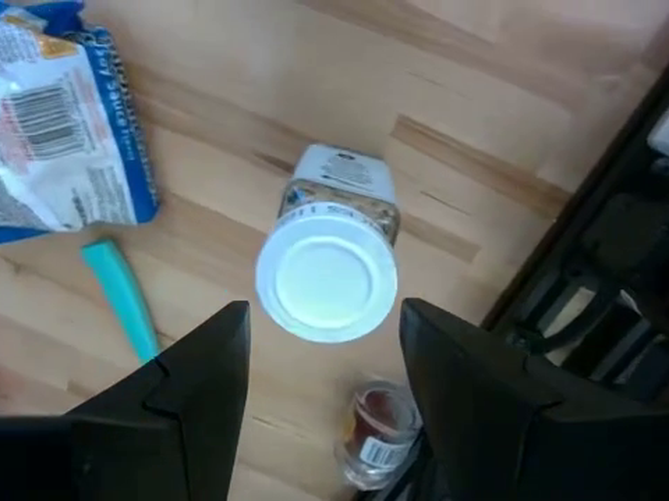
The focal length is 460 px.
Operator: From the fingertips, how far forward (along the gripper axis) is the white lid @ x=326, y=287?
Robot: 1.2 inches
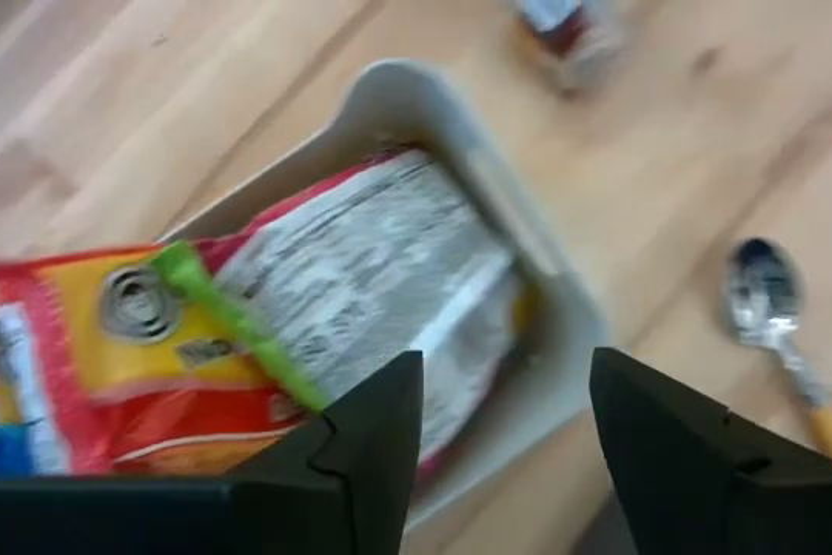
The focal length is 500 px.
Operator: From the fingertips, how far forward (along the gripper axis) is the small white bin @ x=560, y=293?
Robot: 3.2 inches
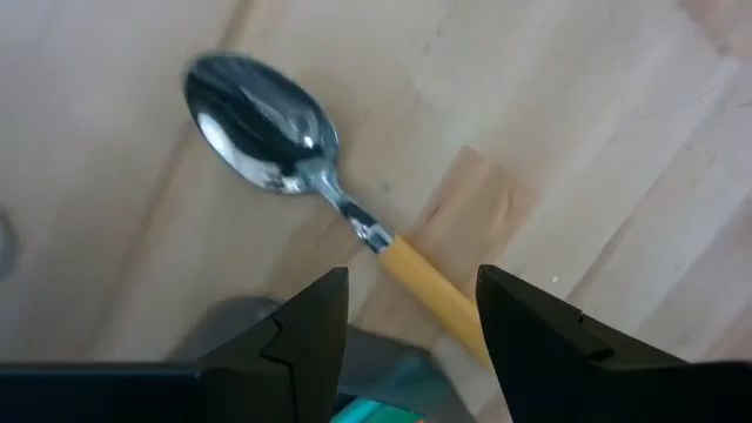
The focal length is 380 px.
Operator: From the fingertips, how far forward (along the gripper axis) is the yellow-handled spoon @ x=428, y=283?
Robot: 2.0 inches
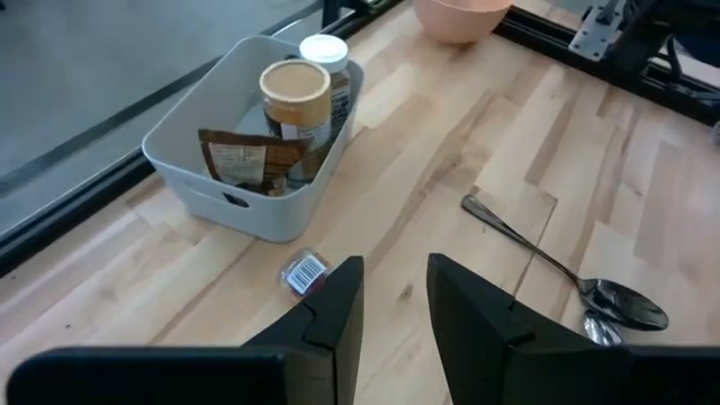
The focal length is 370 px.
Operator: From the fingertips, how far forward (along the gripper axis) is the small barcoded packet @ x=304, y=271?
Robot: 6.0 inches
